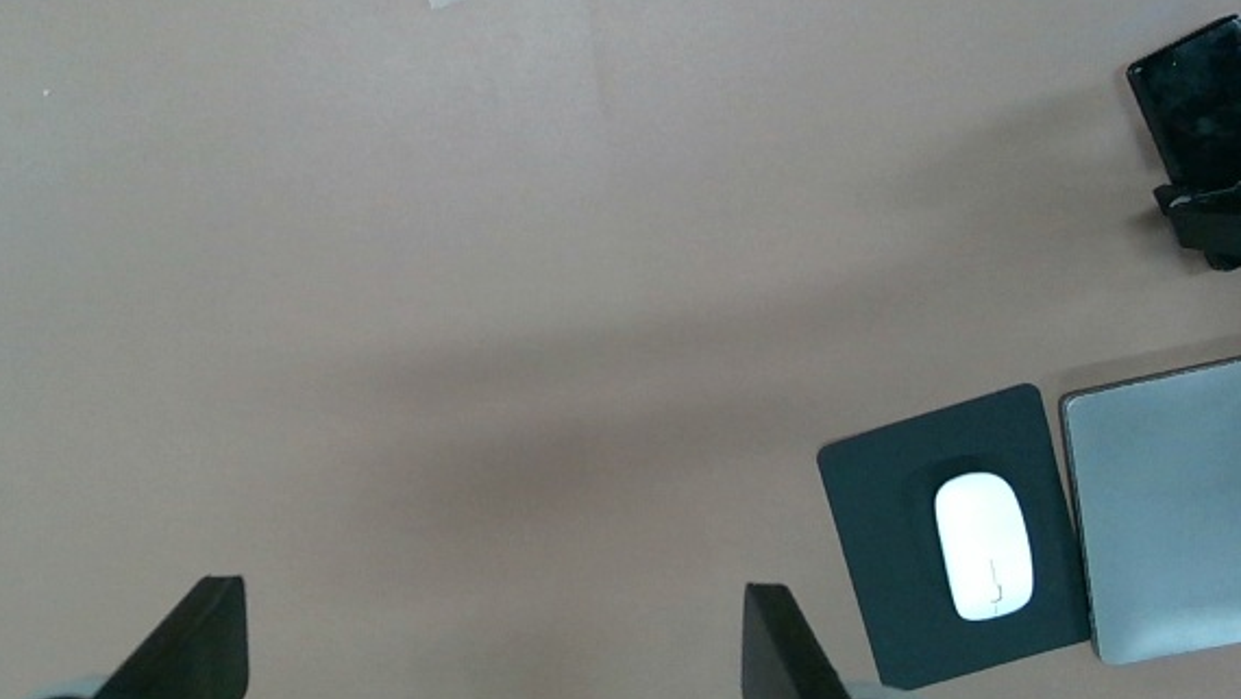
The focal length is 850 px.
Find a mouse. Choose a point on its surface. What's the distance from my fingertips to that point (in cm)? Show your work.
Where the fingertips would meet: pixel (498, 601), depth ~ 16.4 cm
Mouse: pixel (983, 532), depth ~ 59.0 cm
Forward = object depth - fingertip depth = 59.0 - 16.4 = 42.6 cm
Right of the fingertips ~ 31.4 cm
Down from the fingertips ~ 11.4 cm
Straight-line distance = sqrt(forward**2 + right**2 + down**2) = sqrt(42.6**2 + 31.4**2 + 11.4**2) = 54.1 cm
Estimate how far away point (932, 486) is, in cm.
59.7
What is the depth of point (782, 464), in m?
0.596
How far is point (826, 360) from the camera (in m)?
0.584
